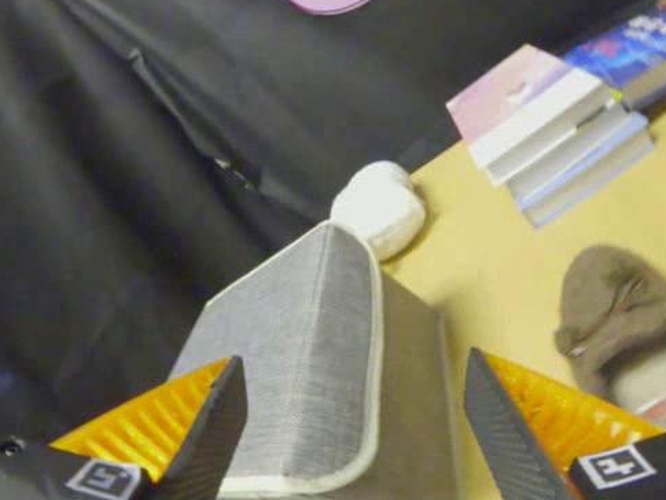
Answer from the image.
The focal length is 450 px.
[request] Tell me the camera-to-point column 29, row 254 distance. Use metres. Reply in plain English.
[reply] From the lens, point column 29, row 254 is about 0.613 m away.
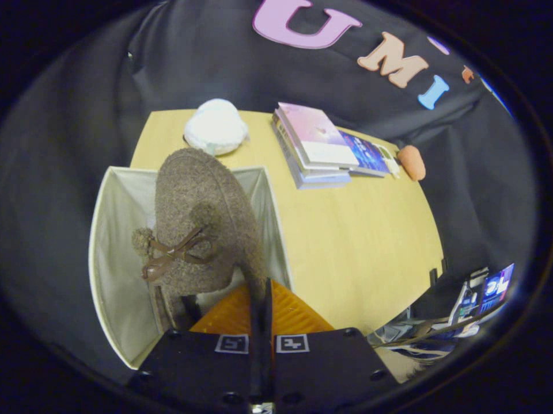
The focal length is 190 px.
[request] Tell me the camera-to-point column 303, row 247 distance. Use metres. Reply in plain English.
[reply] From the lens, point column 303, row 247 is about 0.374 m away.
